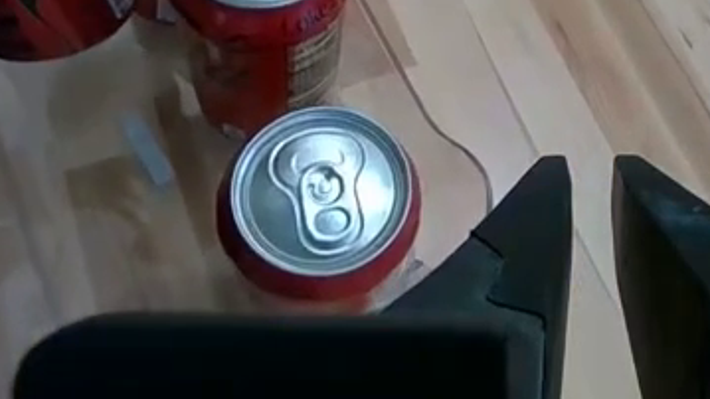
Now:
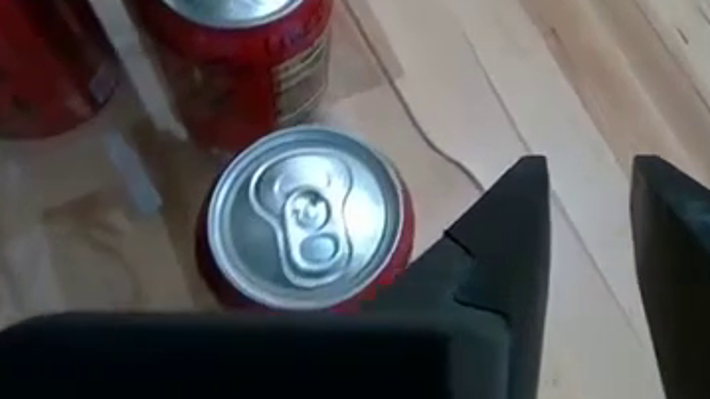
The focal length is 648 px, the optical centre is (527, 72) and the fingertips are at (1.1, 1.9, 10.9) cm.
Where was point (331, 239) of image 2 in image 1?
[343, 213]
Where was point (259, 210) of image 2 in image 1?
[277, 183]
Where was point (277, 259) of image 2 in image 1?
[294, 229]
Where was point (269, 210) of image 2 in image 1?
[287, 183]
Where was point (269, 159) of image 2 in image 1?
[288, 136]
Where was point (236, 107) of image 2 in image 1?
[251, 85]
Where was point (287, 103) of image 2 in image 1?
[300, 84]
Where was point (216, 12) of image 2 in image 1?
out of view
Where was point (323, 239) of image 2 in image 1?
[336, 213]
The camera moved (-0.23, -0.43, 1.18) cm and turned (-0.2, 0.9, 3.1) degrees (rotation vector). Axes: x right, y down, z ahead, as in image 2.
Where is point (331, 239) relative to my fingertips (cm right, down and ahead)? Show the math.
In image 1: (343, 213)
Lens distortion: small, but the shift is too small to rely on once the turn is undone
Estimated depth ≈ 18.3 cm
Right of the camera = (x − centre x) × depth ÷ focal length = (331 − 527) × 18.3 ÷ 648 = -5.5 cm
Down from the camera = (y − centre y) × depth ÷ focal length = (239 − 72) × 18.3 ÷ 648 = 4.7 cm
From the fingertips = (right, down, depth) − fingertips = (-5.5, 4.7, 18.3) − (1.1, 1.9, 10.9) = (-6.6, 2.8, 7.4) cm
Would the fingertips close on that exact spot? no
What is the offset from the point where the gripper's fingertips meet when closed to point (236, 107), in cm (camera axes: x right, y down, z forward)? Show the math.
In image 1: (251, 85)
Lens distortion: small, but the shift is too small to rely on once the turn is undone
Estimated depth ≈ 24.5 cm
Right of the camera = (x − centre x) × depth ÷ focal length = (236 − 527) × 24.5 ÷ 648 = -11.0 cm
Down from the camera = (y − centre y) × depth ÷ focal length = (107 − 72) × 24.5 ÷ 648 = 1.3 cm
From the fingertips = (right, down, depth) − fingertips = (-11.0, 1.3, 24.5) − (1.1, 1.9, 10.9) = (-12.1, -0.6, 13.6) cm
Would the fingertips close on that exact spot? no
